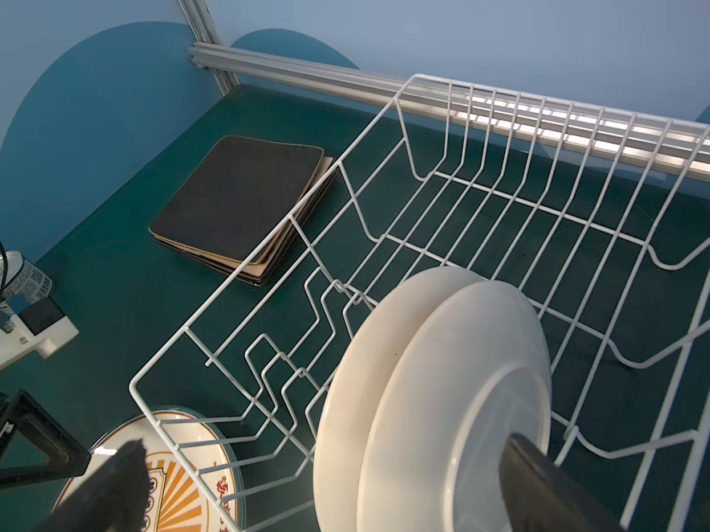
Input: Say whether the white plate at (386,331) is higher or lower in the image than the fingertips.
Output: Higher.
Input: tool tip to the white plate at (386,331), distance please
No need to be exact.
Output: About 13cm.
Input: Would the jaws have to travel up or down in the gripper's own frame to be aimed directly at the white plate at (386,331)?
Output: Down.
